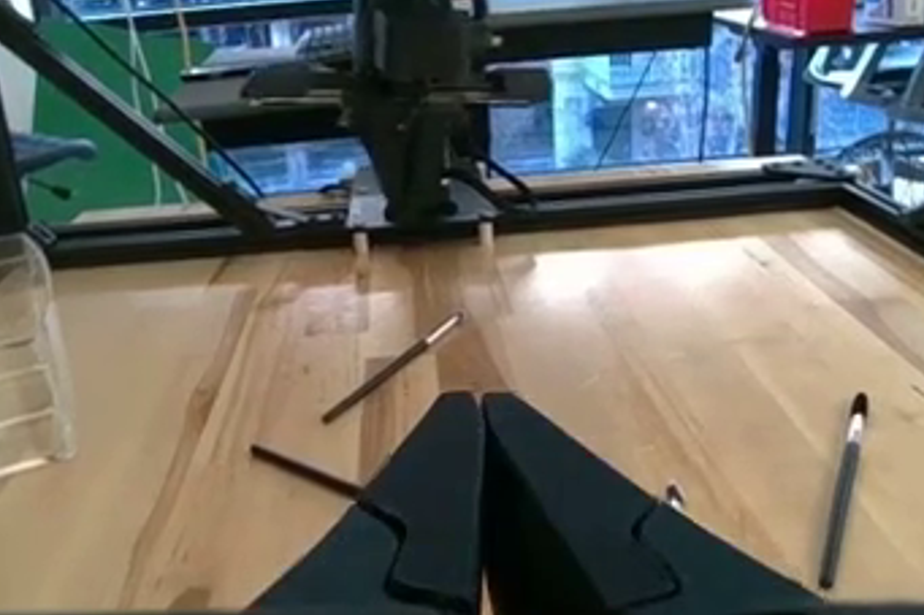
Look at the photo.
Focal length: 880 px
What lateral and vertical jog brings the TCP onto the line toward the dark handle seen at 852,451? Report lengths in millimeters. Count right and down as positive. 199, 167
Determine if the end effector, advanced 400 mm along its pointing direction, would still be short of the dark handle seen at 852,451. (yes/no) no
